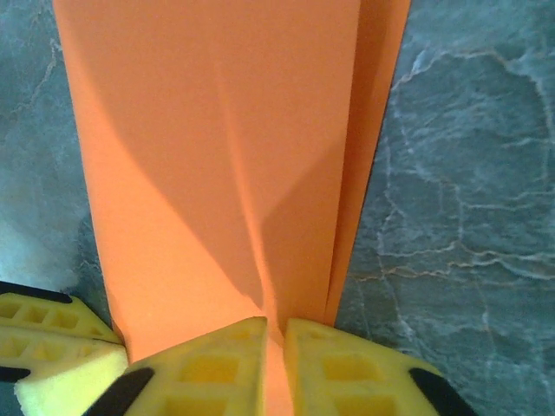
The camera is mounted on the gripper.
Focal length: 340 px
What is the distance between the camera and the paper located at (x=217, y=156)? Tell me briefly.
Looking through the camera, the paper located at (x=217, y=156) is about 90mm away.
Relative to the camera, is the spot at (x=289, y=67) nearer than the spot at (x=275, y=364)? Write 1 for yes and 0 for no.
1
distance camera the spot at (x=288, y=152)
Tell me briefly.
Along the camera's viewing axis, the spot at (x=288, y=152) is 77mm out.
